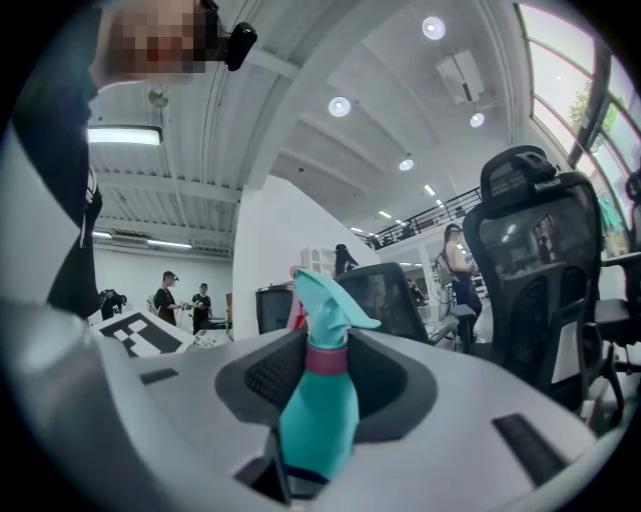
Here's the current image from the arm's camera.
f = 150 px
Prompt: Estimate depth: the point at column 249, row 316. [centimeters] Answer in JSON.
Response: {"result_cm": 144.6}

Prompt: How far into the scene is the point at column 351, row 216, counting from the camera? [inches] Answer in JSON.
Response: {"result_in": 263.9}

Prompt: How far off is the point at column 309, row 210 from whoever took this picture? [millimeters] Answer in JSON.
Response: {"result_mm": 3489}

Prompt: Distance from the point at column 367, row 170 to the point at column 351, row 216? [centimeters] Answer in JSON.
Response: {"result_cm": 216.9}

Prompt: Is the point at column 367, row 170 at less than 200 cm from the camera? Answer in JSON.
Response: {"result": false}

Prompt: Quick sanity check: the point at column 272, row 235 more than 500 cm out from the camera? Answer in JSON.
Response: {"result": false}

